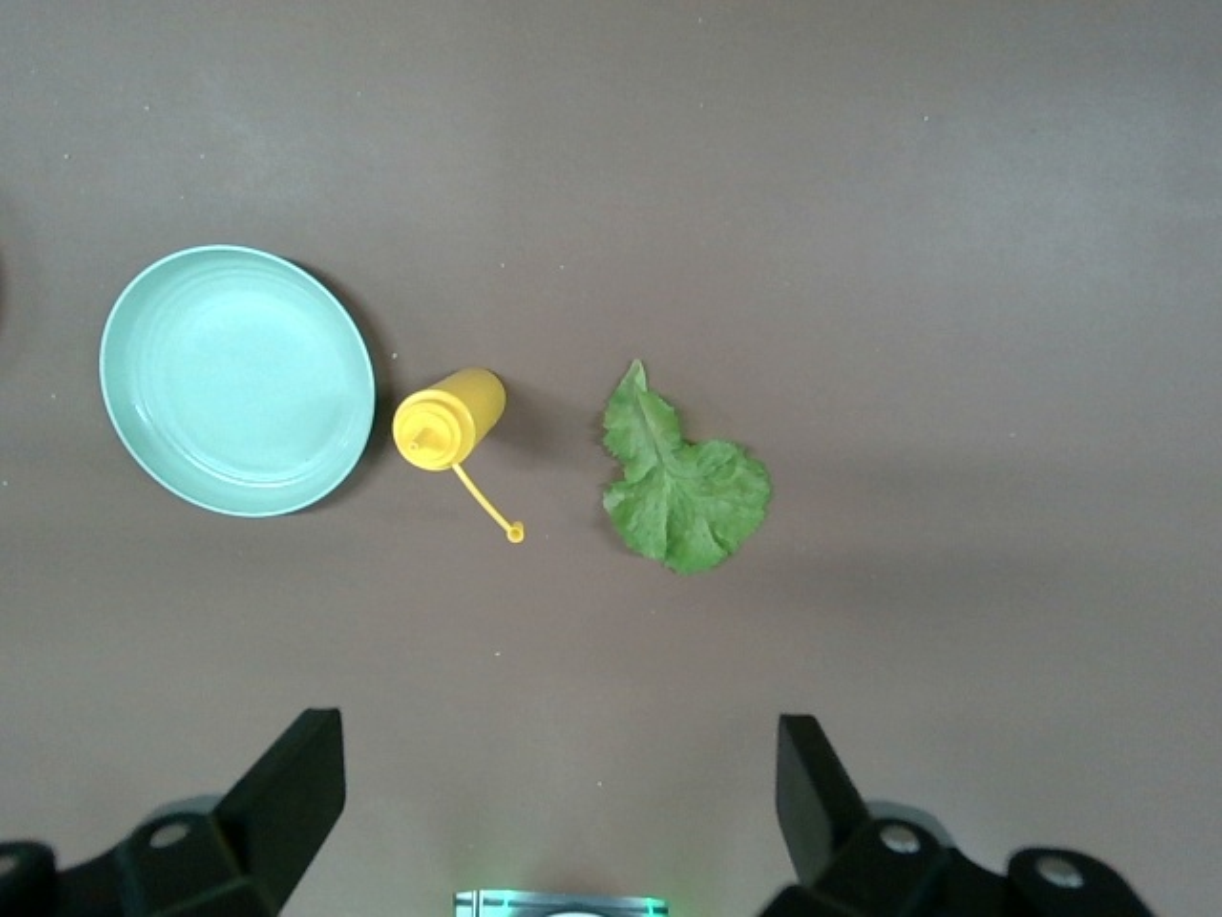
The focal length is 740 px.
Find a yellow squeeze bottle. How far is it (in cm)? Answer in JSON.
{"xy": [443, 421], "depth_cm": 41.1}
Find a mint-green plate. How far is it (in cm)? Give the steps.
Pixel: (235, 363)
Edge pixels: (102, 381), (373, 381)
Span in the image = 373 - 102 = 271 px
True span ~ 19.8 cm
Distance = focal length * true span / span in the image = 740 * 19.8 / 271 = 54.1 cm
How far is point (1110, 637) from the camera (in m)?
0.610
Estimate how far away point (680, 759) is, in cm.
63.9
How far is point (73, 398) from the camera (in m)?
0.561
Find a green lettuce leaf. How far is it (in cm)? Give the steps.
Pixel: (690, 501)
Edge pixels: (603, 428), (740, 543)
Span in the image = sqrt((740 - 603)**2 + (543 - 428)**2) = 179 px
True span ~ 14.2 cm
Distance = focal length * true span / span in the image = 740 * 14.2 / 179 = 58.7 cm
